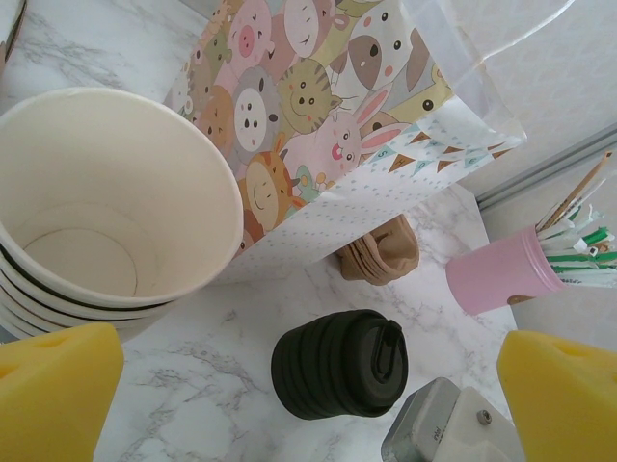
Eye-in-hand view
### how much left or right till im lined up with the top cup @ <120, 204>
Reply in plain English.
Should be 3.9 inches left.

### how much left or right till im lined up with the black lid @ <376, 366>
Reply in plain English.
Should be 2.1 inches right.

### What's the forward offset of the black lid @ <376, 366> from the fingertips along the tool axis? Reply in plain English.
About 5.8 inches.

### Point the gripper at the black lid @ <376, 366>: going by the camera picture, up or down? Reply in plain English.
I'd say down.

### How much reach is still needed along the approach axis to get level with the top cup @ <120, 204>? Reply in plain English.
About 4.2 inches along the axis.

